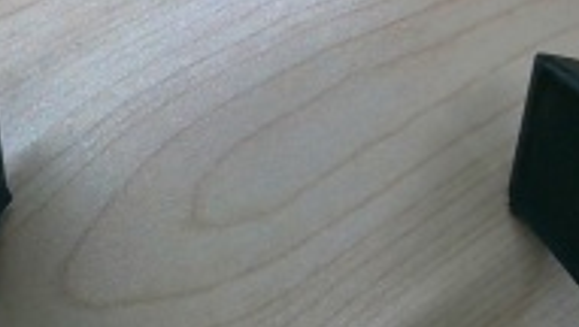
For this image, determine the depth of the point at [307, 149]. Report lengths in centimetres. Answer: 11 centimetres
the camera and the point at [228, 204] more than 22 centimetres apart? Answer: no
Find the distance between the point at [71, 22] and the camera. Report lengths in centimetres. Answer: 11 centimetres
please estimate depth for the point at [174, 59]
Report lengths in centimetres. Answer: 11 centimetres
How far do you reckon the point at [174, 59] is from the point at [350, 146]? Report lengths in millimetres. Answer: 33 millimetres
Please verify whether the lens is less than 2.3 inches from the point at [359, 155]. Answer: no
